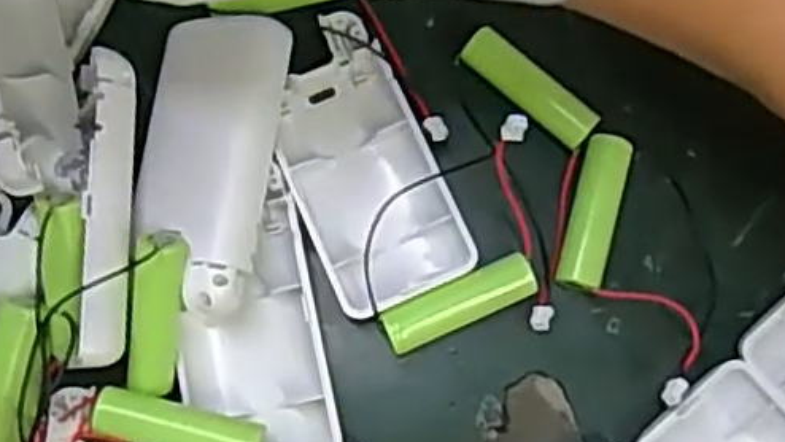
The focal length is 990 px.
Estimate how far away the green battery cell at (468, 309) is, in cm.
31.1
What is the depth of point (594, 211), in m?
0.311
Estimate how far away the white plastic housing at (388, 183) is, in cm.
32.0
